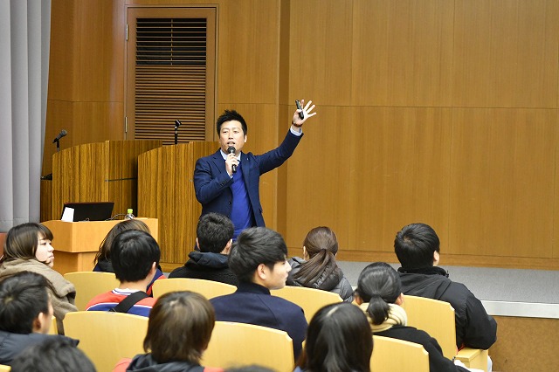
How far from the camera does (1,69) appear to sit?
11.2m

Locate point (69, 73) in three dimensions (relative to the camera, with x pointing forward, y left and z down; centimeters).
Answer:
(1499, 223, -119)

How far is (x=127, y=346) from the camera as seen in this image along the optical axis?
16.0 ft

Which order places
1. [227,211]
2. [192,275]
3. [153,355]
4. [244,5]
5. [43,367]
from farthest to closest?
[244,5] → [227,211] → [192,275] → [153,355] → [43,367]

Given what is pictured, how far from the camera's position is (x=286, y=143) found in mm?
9143

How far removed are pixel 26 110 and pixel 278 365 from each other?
25.2 feet

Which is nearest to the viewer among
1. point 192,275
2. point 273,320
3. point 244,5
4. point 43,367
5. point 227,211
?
point 43,367

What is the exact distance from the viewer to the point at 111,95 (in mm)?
14992

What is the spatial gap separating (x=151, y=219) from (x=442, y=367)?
6394mm

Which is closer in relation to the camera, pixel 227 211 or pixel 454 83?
pixel 227 211

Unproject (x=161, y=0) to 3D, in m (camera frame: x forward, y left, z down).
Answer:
(14.62, 1.23, -1.92)

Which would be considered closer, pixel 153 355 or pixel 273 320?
pixel 153 355

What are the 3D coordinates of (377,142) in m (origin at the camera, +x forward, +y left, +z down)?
(14.98, -1.04, -0.46)

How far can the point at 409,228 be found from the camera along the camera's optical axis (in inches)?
273

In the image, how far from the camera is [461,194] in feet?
48.3

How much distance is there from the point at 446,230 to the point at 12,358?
10.9 metres

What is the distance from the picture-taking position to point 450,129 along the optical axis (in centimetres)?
1474

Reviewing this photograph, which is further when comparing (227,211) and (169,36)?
(169,36)

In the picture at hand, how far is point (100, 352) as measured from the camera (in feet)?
16.4

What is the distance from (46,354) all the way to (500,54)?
12.1 meters

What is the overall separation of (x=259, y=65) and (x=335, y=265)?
7.31m

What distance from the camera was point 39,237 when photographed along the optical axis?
23.0ft

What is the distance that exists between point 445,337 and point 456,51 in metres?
8.81
